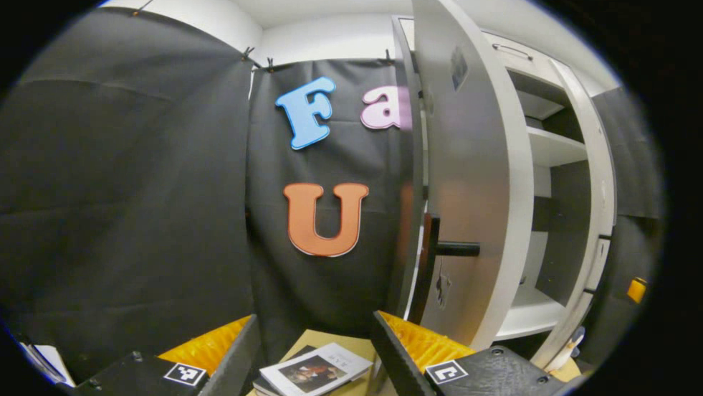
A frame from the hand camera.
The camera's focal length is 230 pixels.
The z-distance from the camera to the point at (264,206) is eighty-six centimetres.
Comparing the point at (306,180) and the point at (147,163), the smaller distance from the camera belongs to the point at (147,163).
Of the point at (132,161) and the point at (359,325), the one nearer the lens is the point at (132,161).
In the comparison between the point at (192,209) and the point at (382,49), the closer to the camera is the point at (192,209).
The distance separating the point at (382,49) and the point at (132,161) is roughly one hundred eight centimetres.
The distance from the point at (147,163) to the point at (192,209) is twenty-three centimetres.
